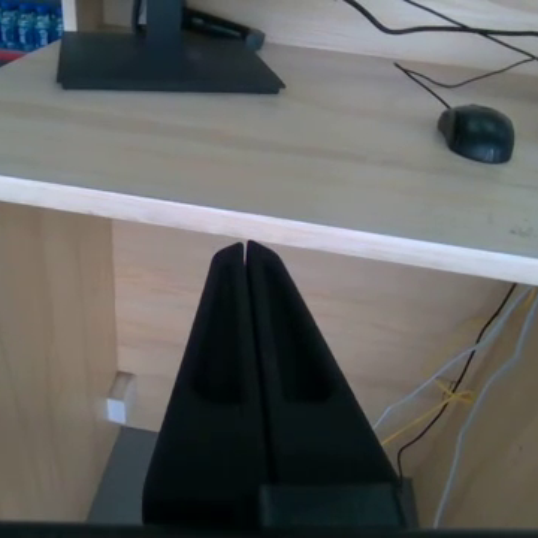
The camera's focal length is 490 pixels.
For a narrow frame that holds only half the photo, left or right, which half should go in so the mouse at (474,126) is included?
a) left
b) right
Answer:
b
Which side edge of the image is the mouse at (474,126) close to, right or left?
a) right
b) left
Answer:
a
